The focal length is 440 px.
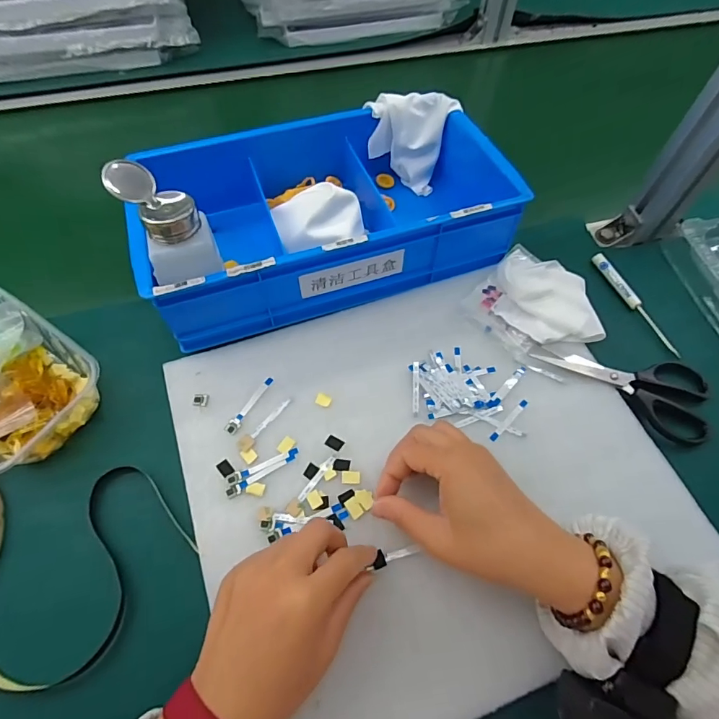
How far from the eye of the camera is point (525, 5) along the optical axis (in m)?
1.313

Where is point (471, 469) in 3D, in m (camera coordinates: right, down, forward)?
(0.074, 0.073, 0.293)

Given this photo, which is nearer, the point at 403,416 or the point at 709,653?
the point at 709,653

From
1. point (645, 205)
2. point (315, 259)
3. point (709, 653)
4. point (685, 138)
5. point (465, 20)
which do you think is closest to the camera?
point (709, 653)

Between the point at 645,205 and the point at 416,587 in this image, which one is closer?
the point at 416,587

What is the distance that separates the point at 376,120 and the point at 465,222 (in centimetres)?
18.5

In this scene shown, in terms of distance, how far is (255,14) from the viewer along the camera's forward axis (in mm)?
671

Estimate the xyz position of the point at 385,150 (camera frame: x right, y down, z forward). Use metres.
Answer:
(0.029, -0.241, 0.511)

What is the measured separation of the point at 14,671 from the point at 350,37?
84.8 centimetres

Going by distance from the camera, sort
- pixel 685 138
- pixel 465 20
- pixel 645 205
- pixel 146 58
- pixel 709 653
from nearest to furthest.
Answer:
pixel 709 653 < pixel 685 138 < pixel 645 205 < pixel 146 58 < pixel 465 20

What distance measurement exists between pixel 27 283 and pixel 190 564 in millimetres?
353

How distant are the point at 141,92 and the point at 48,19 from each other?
136 millimetres

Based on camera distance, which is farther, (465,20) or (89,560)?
(465,20)

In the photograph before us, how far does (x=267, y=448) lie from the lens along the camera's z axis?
0.371 metres

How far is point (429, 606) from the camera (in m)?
0.326

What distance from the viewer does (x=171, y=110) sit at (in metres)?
0.712

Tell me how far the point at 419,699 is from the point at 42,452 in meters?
0.346

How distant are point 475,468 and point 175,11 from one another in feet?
2.450

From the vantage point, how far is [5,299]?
388 mm

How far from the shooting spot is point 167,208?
1.092 feet

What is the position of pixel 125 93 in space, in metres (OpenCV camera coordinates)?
(-0.352, -0.401, 0.669)

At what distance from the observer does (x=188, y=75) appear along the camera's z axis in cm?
67.8

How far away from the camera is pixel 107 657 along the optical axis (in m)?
0.311
